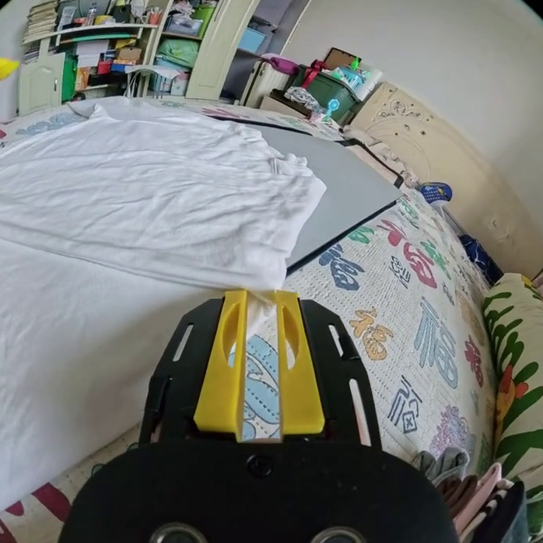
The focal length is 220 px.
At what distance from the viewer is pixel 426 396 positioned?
1.708ft

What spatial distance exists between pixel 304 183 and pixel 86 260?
0.875 metres

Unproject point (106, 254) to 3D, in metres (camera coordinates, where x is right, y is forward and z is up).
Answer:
(-0.333, 0.368, 0.043)

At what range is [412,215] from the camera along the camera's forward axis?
1.775m

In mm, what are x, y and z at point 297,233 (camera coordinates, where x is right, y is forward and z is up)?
(81, 677, 118)

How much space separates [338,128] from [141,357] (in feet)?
14.451

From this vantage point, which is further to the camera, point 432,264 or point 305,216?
point 432,264

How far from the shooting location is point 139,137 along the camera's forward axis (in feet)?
2.354

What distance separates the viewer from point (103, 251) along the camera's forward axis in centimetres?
36.9

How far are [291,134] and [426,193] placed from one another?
308.4 cm

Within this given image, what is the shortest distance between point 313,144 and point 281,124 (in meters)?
0.485

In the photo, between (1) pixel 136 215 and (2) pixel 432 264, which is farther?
(2) pixel 432 264

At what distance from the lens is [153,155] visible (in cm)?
65.4

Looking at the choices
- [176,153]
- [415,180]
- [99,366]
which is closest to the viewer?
[99,366]

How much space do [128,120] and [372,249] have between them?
1301 millimetres

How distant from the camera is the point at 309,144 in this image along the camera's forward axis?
166.7 centimetres

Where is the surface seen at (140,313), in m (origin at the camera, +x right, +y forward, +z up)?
(-0.231, 0.338, -0.070)

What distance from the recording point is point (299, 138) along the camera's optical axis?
1666 millimetres

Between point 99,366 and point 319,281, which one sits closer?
point 99,366

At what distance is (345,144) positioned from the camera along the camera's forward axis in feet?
8.975

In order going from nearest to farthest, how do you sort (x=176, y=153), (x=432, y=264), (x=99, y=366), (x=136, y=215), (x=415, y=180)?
(x=99, y=366), (x=136, y=215), (x=176, y=153), (x=432, y=264), (x=415, y=180)

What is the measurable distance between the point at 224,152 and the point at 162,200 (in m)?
0.463

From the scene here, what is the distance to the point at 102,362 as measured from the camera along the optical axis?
26.1 cm
